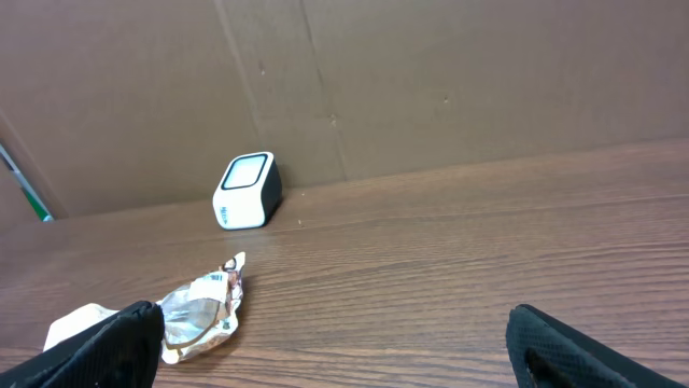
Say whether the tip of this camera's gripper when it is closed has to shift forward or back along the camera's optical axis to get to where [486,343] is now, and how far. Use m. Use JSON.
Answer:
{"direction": "forward", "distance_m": 0.194}

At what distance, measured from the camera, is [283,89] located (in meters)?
0.612

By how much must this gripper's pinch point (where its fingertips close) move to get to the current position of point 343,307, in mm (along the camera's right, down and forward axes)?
(3, 85, 270)

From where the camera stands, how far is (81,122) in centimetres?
74.6

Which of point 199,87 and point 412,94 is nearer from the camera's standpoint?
point 412,94

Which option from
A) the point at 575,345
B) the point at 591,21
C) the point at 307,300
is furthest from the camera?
the point at 591,21

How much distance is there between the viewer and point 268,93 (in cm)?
62.2

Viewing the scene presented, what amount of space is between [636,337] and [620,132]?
39.5cm

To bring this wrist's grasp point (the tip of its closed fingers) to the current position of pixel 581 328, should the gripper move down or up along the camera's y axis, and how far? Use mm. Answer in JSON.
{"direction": "down", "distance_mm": 75}

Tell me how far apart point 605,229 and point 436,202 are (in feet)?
0.671

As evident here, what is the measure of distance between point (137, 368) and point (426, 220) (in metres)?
0.429

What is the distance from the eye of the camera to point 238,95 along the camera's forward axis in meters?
0.636

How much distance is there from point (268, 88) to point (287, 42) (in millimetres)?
88

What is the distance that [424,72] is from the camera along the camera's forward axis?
0.551 m

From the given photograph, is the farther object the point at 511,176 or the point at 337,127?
the point at 337,127

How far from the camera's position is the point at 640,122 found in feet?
1.710

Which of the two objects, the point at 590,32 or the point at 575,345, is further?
the point at 590,32

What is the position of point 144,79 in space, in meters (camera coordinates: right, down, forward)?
(-0.375, -0.216, 0.661)

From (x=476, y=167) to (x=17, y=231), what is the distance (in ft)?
3.554

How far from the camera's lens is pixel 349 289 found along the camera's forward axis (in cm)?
38.8

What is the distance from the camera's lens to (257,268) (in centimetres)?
46.6

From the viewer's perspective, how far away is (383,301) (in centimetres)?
36.1

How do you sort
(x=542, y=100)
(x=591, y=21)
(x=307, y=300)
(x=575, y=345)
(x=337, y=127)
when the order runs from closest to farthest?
(x=575, y=345) < (x=307, y=300) < (x=591, y=21) < (x=542, y=100) < (x=337, y=127)

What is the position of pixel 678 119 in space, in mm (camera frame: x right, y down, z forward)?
(495, -108, 508)

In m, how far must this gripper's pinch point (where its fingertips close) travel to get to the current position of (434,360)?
0.230

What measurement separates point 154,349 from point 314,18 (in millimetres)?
556

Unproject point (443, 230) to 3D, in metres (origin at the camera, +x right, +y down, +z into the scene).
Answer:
(0.130, 0.048, 0.448)
